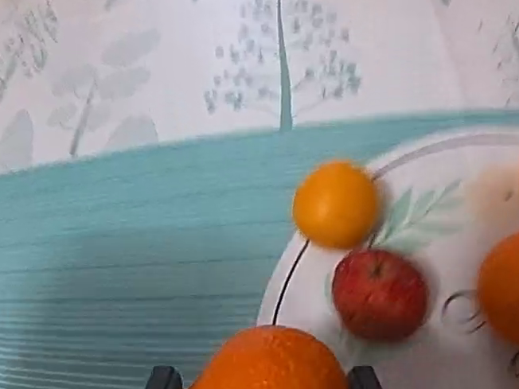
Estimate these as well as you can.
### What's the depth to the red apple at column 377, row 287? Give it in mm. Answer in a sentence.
The depth is 159 millimeters.

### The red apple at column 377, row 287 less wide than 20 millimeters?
No.

